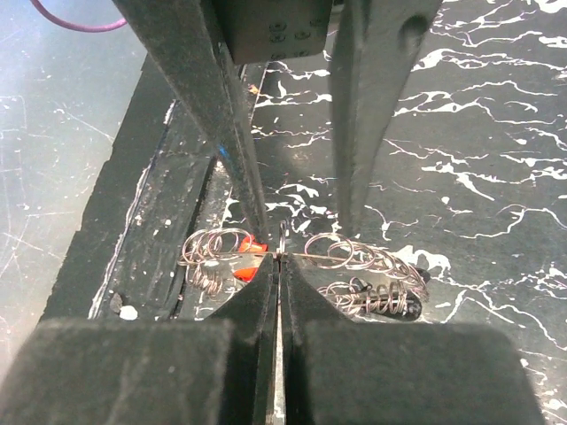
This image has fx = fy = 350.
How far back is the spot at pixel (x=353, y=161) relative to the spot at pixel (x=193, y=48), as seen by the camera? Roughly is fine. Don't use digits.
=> three centimetres
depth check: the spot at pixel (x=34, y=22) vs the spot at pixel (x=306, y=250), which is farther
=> the spot at pixel (x=34, y=22)
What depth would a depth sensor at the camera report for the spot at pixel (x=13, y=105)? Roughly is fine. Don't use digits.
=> forty-three centimetres
